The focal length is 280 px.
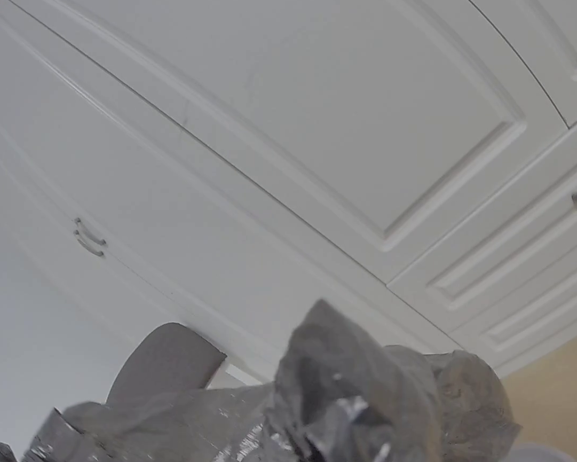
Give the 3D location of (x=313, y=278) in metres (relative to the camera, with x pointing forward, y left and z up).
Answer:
(0.520, -0.045, -0.087)

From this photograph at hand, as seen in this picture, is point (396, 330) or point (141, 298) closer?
point (396, 330)

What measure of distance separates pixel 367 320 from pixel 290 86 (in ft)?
1.445

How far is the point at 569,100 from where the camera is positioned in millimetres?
245

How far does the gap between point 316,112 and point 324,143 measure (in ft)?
0.149

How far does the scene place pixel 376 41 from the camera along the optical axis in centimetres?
32.4

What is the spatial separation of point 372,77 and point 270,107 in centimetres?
14.8

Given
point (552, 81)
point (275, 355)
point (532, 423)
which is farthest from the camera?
point (275, 355)

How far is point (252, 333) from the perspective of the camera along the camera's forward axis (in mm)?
652

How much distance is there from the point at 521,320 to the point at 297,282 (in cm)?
47.4

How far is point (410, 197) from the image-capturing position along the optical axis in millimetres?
394

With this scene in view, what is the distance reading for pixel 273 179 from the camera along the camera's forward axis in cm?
45.8

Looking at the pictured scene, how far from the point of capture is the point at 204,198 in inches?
20.37

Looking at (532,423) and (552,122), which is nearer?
(552,122)

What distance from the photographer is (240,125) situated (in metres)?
0.436

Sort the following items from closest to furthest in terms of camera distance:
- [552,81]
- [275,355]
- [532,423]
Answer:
[552,81] < [532,423] < [275,355]

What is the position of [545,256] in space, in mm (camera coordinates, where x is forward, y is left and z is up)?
(338, -433, -24)

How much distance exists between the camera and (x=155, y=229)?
59.3 centimetres

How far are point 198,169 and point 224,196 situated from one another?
0.065 meters

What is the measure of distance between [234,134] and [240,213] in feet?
0.436

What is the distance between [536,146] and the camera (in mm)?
290

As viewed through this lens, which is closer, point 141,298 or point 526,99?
point 526,99

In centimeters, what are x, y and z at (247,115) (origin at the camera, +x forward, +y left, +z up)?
(42.5, 6.6, 17.3)
